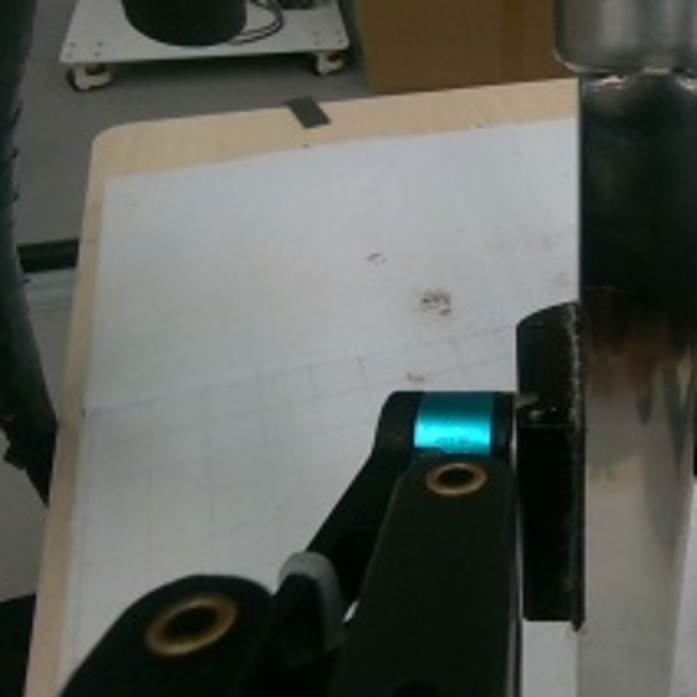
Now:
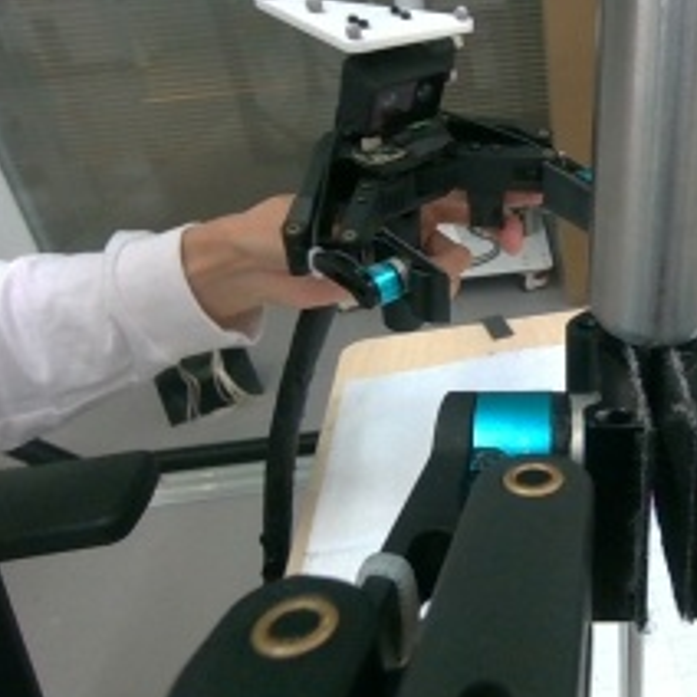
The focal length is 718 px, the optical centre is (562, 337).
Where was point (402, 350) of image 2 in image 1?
[183, 137]
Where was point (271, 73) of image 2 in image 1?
out of view
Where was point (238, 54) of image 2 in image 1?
out of view
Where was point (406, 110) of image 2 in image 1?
out of view
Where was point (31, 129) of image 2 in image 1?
out of view
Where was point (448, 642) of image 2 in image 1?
on the gripper
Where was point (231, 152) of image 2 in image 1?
out of view
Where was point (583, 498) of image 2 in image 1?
on the gripper
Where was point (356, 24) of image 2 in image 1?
out of view
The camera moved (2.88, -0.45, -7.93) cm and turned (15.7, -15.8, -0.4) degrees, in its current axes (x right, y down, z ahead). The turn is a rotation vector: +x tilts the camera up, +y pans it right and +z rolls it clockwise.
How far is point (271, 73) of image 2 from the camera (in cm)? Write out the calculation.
Same point in image 1: out of view, so can't triangulate
Depth by eye ≈ 248.5 cm
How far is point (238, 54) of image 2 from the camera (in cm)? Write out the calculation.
Same point in image 1: out of view, so can't triangulate
Depth by eye ≈ 244.0 cm
